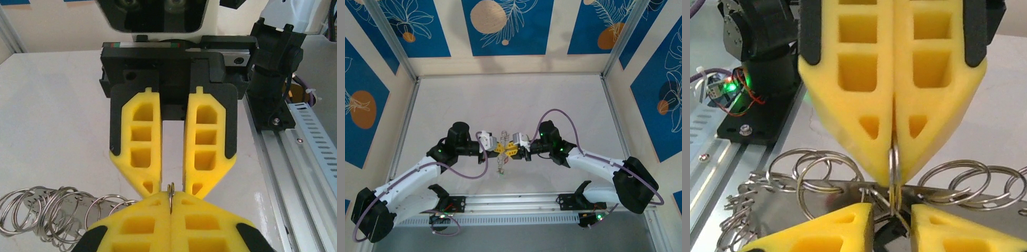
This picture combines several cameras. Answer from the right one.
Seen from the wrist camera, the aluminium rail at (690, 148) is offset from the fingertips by 8.9 in left.
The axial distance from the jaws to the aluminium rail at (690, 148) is 8.2 in.
